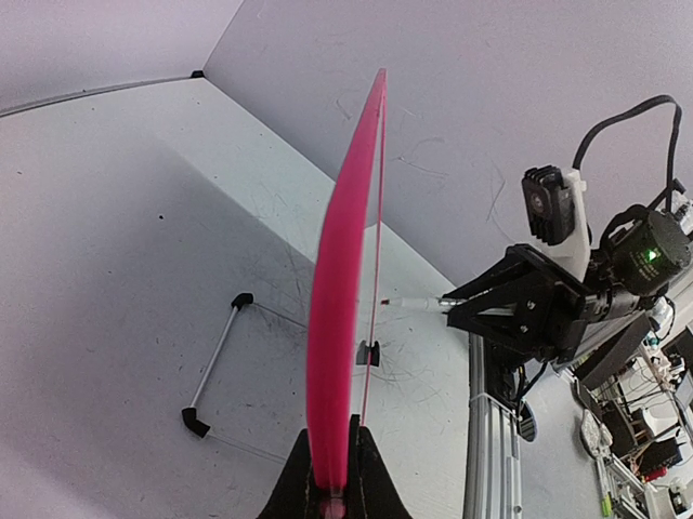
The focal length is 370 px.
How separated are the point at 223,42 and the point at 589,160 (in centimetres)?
76.4

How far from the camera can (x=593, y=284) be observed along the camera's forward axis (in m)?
0.261

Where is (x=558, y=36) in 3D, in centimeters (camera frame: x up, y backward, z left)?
(38.1, -49.0, -38.9)

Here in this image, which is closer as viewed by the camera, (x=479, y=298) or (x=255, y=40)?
(x=479, y=298)

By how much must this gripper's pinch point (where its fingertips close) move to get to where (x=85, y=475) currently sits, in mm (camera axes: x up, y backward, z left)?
(-96, -80, 168)

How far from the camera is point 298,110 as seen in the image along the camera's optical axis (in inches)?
27.01

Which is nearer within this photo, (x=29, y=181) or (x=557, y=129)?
(x=29, y=181)

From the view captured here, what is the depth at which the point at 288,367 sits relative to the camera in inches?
13.74

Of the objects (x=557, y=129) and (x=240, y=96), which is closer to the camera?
(x=557, y=129)

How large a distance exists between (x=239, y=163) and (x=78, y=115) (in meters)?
0.253

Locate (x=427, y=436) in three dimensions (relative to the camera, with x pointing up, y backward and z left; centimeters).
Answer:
(-21.8, -39.2, -10.7)

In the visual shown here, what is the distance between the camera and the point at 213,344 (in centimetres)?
31.4

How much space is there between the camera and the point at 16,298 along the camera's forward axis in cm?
21.3

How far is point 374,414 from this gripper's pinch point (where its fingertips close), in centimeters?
30.6

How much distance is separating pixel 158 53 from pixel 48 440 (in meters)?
0.606

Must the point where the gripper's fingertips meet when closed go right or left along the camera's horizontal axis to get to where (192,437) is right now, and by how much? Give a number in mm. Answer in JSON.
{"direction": "left", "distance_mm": 112}

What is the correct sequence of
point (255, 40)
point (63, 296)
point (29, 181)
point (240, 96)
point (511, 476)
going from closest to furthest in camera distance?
point (63, 296)
point (29, 181)
point (511, 476)
point (255, 40)
point (240, 96)

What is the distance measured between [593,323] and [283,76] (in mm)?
660

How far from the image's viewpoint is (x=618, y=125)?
0.519m

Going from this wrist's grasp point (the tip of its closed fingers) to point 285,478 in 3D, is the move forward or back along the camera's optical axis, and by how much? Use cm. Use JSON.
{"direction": "back", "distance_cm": 2.7}

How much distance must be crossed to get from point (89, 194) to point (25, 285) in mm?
133

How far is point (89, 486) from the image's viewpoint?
0.171 metres

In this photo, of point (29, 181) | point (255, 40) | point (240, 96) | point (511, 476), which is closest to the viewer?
point (29, 181)

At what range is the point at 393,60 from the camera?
599 millimetres

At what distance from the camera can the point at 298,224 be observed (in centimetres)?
52.5

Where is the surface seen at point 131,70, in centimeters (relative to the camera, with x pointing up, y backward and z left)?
(30.5, -50.0, 34.4)

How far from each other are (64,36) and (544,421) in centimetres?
99.9
